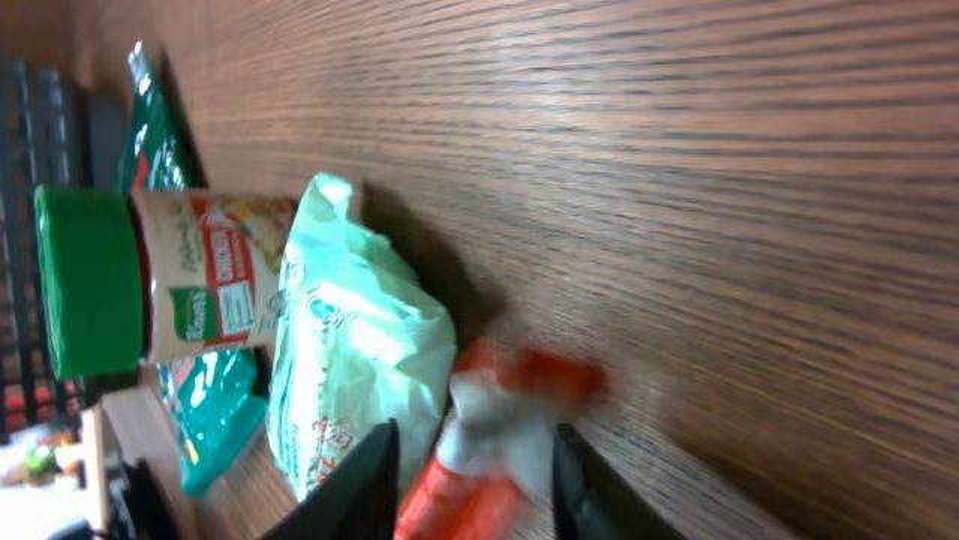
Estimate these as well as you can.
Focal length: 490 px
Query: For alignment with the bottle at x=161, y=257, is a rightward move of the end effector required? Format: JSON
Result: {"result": false}
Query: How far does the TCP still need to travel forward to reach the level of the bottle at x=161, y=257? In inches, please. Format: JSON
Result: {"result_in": 3.0}
